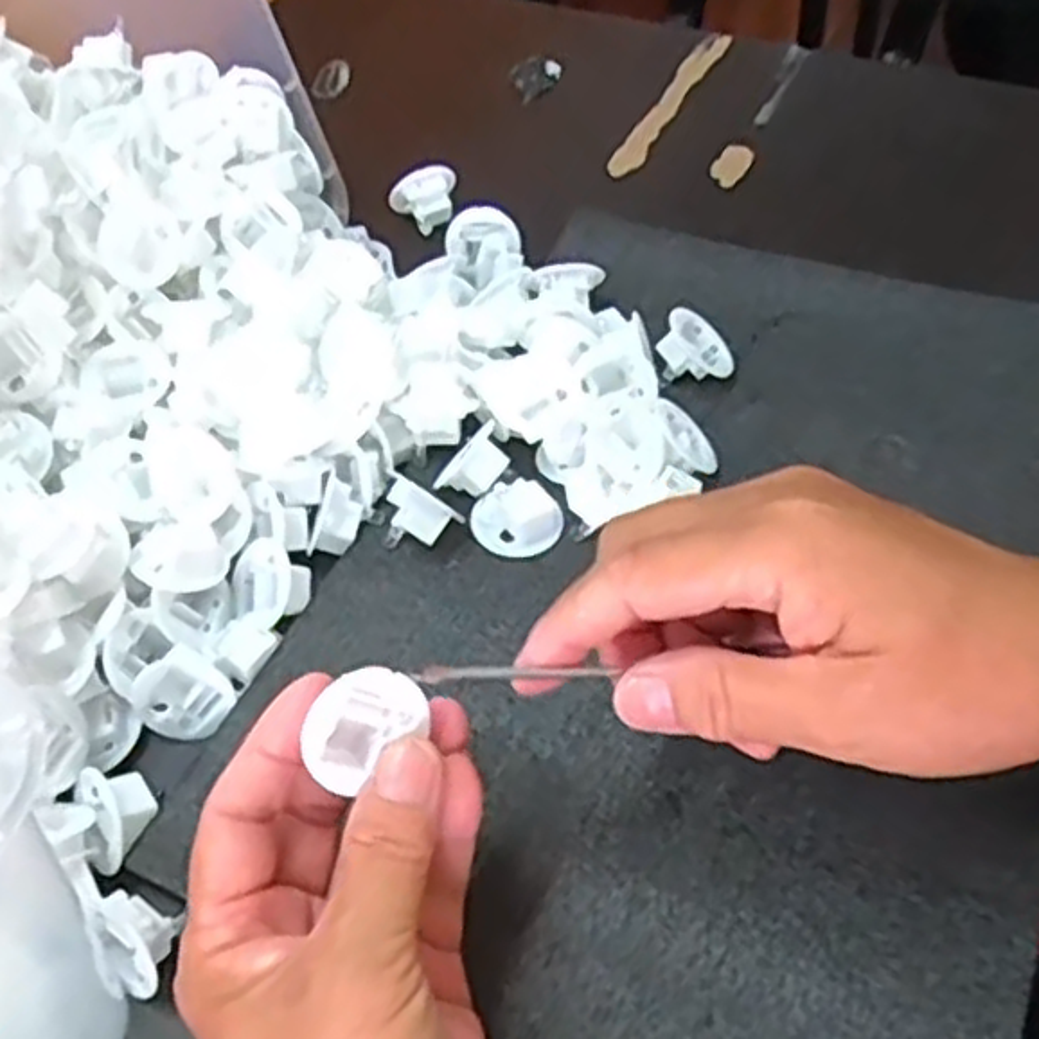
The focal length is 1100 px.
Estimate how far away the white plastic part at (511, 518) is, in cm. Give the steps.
Endpoints: (468, 520), (564, 521)
Actual span ≈ 3.5 cm
Apparent span = sqrt((564 - 468)^2 + (521 - 520)^2) = 96 px
Depth = focal length * actual span / apparent span = 1100 * 3.5 / 96 = 40.1 cm
